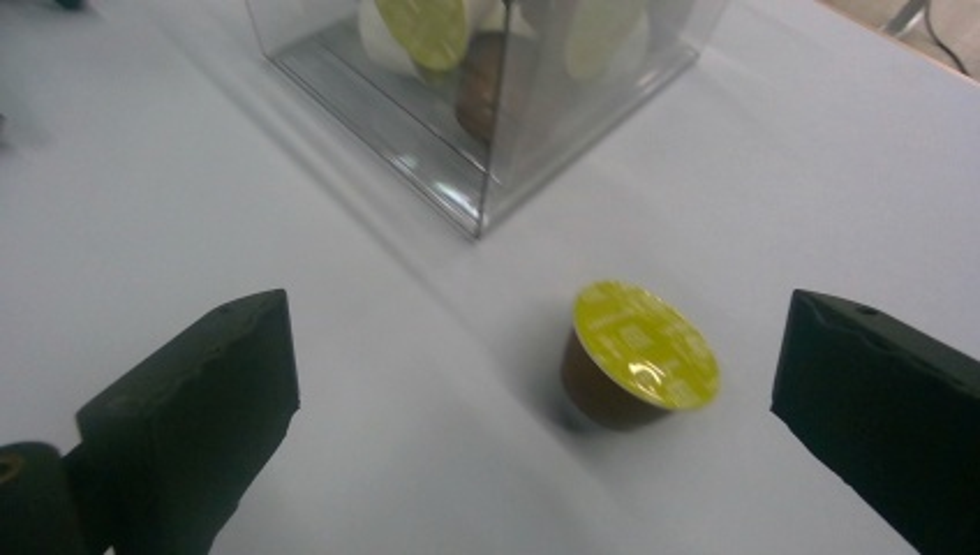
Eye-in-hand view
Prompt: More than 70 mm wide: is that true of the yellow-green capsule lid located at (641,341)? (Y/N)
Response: N

